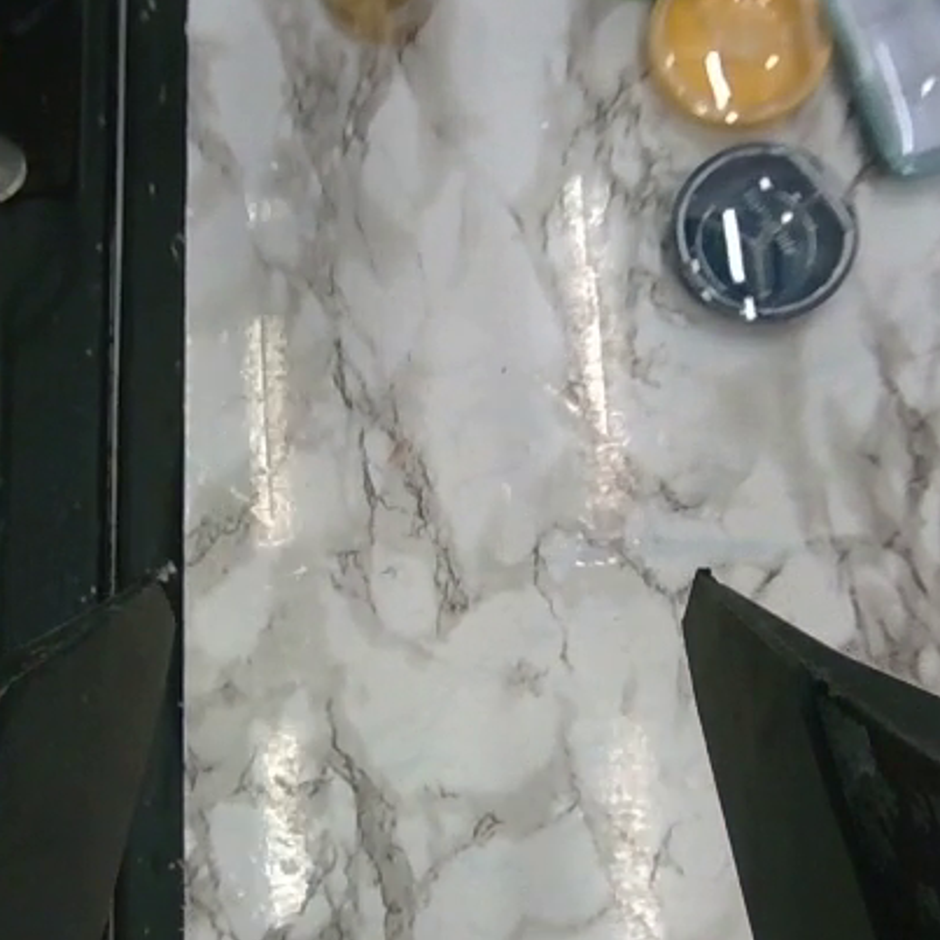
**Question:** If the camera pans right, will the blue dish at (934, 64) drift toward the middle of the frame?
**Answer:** yes

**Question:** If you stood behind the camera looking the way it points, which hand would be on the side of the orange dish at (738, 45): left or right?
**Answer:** right

